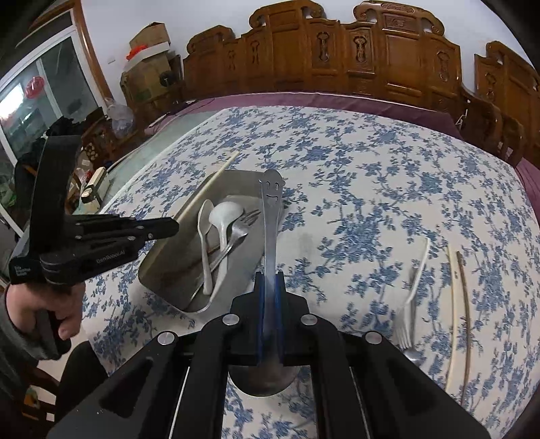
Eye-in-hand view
Tell me the distance between the camera and the tray at pixel (168, 266). In m, please. Number only.
0.269

How much more remote from the camera is the white plastic fork at pixel (413, 290) than the metal spoon at pixel (270, 216)? In m, please. Number only.
0.048

Give the depth of the spot at (350, 261) relative to the camera. In m, please. Number only.
0.235

What depth does the camera see the spot at (252, 143) at? In m, please. Number only.
0.466

Report the depth value at the spot at (288, 339). In m, please. Number only.
0.072

How far does the spot at (289, 101) lie from the point of view of this shot? In m, please. Number only.
0.954

